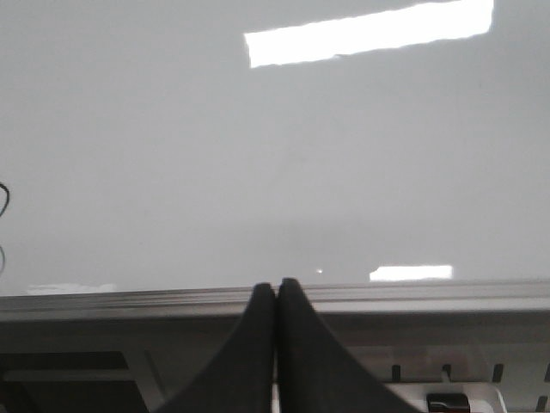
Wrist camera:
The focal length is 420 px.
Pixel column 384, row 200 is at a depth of twenty-seven centimetres.
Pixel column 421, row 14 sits twenty-eight centimetres from the camera.
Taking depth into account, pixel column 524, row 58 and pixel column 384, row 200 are twelve centimetres apart.
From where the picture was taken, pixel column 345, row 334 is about twenty-eight centimetres away.
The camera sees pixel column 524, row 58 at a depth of twenty-seven centimetres.
